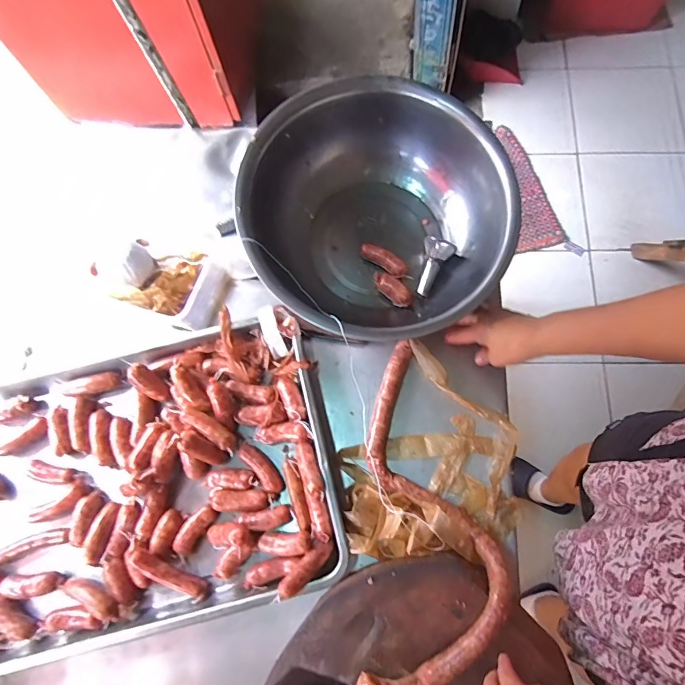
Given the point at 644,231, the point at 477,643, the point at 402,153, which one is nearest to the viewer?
the point at 477,643

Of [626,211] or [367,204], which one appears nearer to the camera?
[367,204]

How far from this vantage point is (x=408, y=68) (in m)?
1.728

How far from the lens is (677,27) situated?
1.689 metres

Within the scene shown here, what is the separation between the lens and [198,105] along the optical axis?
5.123 ft

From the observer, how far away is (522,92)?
65.35 inches

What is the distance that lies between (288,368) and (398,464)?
21.5 centimetres

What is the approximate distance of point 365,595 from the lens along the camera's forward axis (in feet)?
1.544

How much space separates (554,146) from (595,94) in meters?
0.253

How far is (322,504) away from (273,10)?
1.753 m

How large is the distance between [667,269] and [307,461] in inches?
54.24

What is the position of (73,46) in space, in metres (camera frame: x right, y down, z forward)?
(-0.749, -0.832, 1.391)

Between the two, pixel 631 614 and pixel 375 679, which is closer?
pixel 631 614

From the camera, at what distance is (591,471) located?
53.1 centimetres

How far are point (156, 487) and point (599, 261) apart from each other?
1.443 meters

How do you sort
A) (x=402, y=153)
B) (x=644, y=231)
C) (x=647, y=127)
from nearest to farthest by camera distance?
(x=402, y=153) → (x=644, y=231) → (x=647, y=127)

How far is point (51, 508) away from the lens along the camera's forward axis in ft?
2.013

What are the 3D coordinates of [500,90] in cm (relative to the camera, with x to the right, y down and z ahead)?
(62.6, -96.3, 166.5)

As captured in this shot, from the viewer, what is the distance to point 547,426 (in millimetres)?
1241

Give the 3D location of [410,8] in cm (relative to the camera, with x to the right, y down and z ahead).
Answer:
(29.0, -131.6, 179.1)

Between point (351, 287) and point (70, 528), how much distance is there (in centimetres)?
52.9

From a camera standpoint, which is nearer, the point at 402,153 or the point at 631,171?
the point at 402,153

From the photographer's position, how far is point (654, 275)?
51.38 inches
